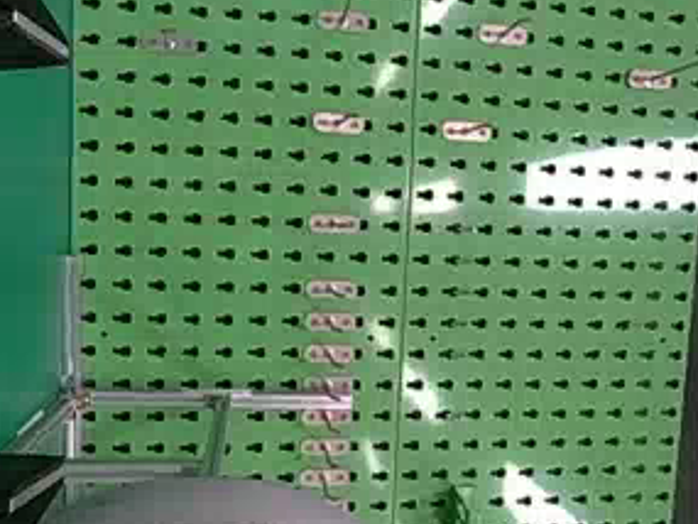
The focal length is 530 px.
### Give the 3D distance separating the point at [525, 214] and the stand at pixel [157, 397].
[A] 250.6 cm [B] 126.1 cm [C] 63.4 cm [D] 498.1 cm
C

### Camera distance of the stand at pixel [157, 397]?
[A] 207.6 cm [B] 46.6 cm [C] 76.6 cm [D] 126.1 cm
C

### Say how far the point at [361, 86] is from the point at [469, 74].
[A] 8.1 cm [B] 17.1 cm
B

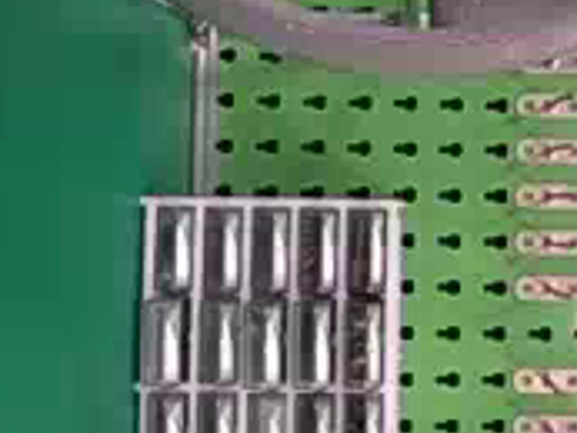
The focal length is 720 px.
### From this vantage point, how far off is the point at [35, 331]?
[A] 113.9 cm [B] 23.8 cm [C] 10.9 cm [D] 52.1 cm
D

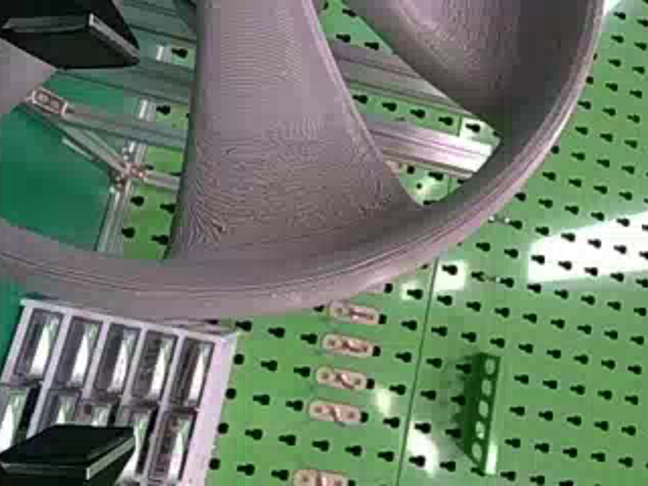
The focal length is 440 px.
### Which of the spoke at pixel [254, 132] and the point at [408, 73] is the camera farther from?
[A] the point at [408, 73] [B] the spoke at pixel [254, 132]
A

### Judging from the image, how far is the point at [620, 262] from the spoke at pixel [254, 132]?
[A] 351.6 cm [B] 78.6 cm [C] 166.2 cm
B

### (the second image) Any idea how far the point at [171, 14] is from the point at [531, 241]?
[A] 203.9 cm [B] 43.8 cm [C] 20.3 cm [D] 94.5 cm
B

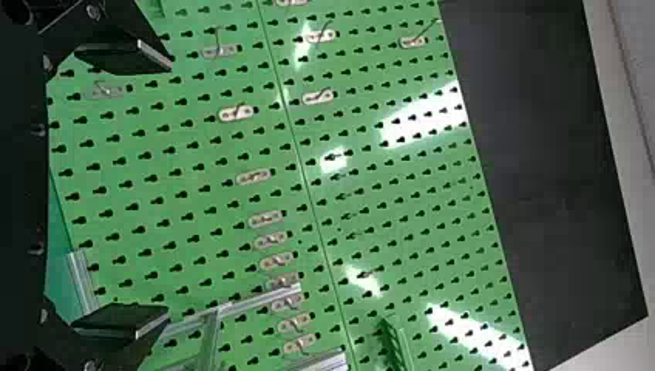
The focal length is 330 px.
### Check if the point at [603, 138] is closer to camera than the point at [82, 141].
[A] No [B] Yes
A

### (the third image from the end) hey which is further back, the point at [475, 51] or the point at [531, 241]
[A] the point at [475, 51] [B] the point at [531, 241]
B

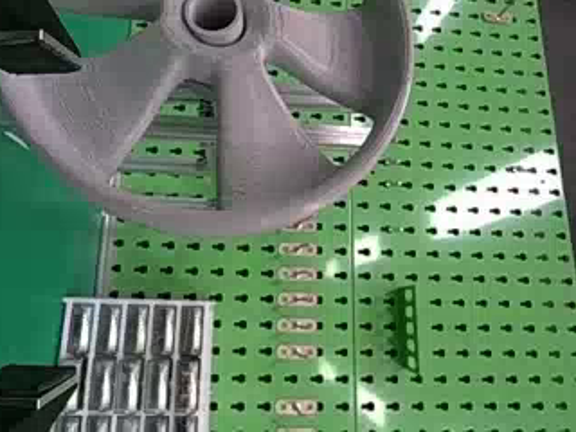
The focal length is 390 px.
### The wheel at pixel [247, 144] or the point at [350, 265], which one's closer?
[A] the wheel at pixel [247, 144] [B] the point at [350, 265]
A

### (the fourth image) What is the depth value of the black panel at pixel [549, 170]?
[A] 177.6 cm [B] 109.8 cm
B

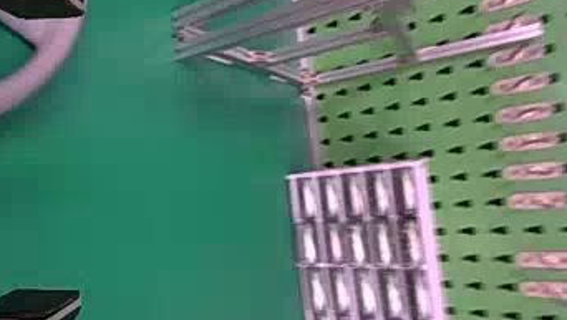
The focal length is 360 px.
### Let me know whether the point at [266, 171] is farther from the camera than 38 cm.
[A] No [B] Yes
B

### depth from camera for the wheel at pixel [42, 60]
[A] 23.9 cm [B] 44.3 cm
A

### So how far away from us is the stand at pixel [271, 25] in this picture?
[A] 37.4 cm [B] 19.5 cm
A

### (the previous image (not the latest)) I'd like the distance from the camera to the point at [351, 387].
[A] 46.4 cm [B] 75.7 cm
B

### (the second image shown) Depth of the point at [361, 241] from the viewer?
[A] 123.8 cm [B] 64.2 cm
B

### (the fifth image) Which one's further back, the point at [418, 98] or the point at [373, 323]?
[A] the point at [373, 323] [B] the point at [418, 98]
B

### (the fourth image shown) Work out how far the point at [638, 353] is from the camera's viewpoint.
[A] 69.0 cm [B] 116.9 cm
B

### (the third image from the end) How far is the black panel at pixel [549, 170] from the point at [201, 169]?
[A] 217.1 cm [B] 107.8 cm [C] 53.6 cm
B

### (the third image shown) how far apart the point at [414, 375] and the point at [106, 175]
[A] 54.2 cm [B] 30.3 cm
A

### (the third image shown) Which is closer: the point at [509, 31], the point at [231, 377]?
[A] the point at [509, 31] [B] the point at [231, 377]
A

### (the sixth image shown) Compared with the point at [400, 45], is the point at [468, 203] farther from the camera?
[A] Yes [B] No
A

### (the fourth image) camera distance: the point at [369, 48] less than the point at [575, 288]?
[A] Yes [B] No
A

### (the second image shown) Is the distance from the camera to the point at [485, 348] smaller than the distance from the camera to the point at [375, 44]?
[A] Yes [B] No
B

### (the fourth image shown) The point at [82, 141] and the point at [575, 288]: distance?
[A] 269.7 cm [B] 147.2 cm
B

